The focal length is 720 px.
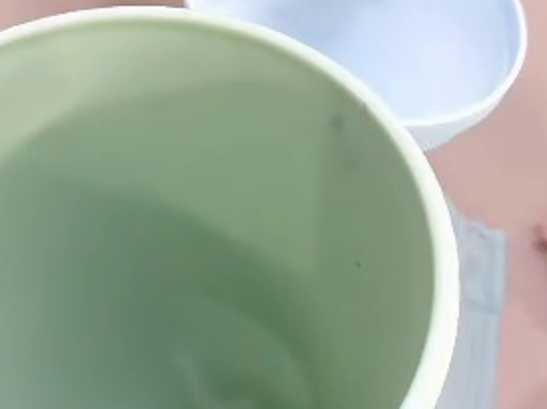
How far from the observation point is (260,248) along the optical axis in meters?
0.133

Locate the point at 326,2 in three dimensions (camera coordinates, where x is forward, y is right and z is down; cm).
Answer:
(27.1, 2.2, -7.7)

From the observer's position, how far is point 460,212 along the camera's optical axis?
1.792 ft

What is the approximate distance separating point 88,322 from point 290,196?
0.055 m

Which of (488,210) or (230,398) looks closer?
(230,398)

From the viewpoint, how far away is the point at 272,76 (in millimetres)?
108

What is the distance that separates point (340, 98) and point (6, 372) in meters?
0.085

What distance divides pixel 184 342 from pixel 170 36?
7.5 cm

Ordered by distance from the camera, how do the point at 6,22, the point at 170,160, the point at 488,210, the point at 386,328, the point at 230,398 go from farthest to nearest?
the point at 488,210
the point at 6,22
the point at 230,398
the point at 170,160
the point at 386,328

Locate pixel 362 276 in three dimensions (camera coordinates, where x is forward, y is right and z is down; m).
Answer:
(0.114, 0.014, 0.011)

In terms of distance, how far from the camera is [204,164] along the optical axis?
4.93 inches

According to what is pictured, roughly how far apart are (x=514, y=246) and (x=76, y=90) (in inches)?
19.35

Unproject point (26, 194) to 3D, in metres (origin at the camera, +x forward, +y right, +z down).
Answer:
(0.121, -0.043, -0.002)

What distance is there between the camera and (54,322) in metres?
0.141

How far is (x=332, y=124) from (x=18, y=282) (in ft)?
0.219

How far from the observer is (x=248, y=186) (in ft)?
0.411

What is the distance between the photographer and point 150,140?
0.123m

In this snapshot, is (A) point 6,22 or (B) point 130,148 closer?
(B) point 130,148

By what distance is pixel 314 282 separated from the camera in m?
0.129

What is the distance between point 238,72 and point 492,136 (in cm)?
53.2

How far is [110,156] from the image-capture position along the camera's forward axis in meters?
0.124

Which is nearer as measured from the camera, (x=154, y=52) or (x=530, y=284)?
(x=154, y=52)

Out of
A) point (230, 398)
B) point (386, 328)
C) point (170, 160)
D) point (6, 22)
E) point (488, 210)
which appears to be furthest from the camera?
point (488, 210)
